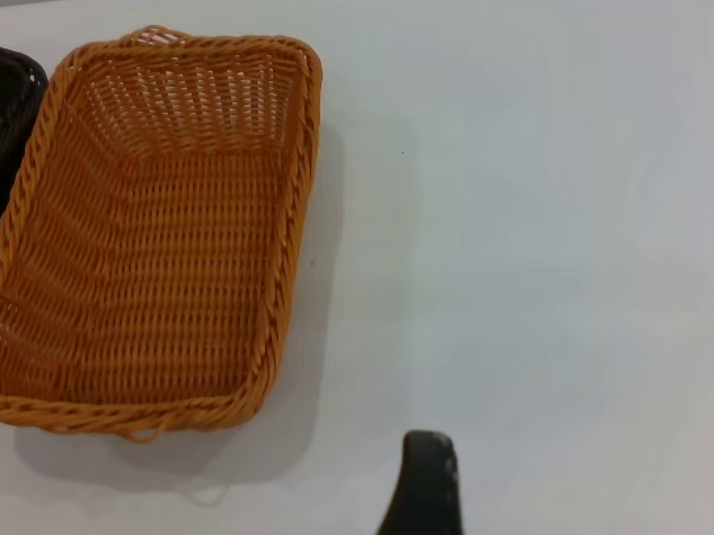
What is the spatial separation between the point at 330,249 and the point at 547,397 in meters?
0.185

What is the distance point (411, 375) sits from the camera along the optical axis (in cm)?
51.9

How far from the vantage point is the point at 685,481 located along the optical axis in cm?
46.6

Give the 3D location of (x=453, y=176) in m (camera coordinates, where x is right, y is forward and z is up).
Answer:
(0.073, 0.606, 0.069)

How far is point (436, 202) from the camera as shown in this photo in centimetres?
59.4

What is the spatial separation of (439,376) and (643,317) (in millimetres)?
139

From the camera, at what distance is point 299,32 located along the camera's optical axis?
71.4 centimetres

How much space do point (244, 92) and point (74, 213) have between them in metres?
0.156

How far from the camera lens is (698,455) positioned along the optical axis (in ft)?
1.552

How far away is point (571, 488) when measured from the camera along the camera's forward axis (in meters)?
0.469

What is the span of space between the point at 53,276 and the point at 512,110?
14.45 inches

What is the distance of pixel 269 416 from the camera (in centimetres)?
51.2

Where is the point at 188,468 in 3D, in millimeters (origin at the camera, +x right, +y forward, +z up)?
(-105, 499, -126)

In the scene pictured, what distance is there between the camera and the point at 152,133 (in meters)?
0.643

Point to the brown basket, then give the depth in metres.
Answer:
(146,237), 0.597 metres
